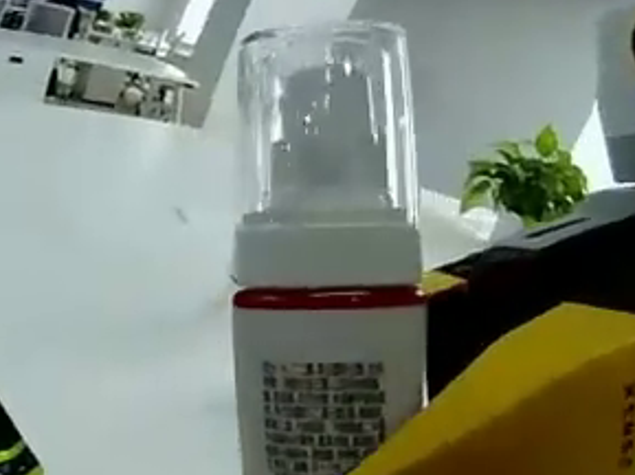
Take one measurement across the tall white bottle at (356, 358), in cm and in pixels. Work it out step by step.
Real size ≈ 2.6 cm
Edges: (236, 358), (422, 358)
Apparent size = 422 − 236 = 186 px
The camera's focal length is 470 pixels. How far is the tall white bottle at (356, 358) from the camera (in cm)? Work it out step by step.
Distance from the camera = focal length × real size / apparent size = 470 × 2.6 / 186 = 6.6 cm
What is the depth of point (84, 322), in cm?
34.4
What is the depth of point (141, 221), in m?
0.540
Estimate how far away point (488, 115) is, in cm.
268.1
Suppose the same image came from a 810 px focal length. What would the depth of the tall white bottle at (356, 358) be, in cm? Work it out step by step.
Distance from the camera = focal length × real size / apparent size = 810 × 2.6 / 186 = 11.3 cm
